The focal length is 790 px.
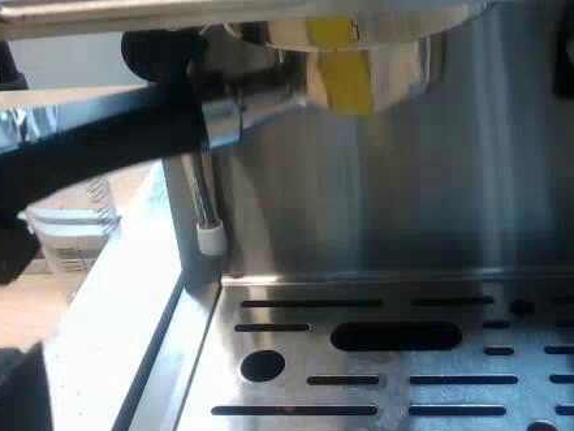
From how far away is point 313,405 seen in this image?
315mm

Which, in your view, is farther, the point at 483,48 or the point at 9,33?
the point at 483,48

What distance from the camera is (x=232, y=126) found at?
0.271 m

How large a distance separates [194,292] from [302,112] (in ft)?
0.375

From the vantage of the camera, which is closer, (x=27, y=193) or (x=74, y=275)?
(x=27, y=193)

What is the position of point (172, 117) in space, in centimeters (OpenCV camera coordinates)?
(-3.7, -3.2, 25.9)

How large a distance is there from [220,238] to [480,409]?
138mm

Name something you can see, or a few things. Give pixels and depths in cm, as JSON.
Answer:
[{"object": "holder", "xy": [401, 70], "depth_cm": 26.1}]

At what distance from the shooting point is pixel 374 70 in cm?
25.9

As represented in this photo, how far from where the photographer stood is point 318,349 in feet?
1.117

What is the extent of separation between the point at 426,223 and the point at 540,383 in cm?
8.6

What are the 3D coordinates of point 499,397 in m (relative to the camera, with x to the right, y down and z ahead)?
(0.081, 0.070, 0.304)

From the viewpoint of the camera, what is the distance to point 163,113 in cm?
25.8

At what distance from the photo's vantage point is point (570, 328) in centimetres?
32.7

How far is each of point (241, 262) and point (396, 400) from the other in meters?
0.109

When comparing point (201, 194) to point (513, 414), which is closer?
point (513, 414)

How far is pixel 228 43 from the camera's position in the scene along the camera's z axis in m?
0.321

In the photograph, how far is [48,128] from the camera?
24.8 cm
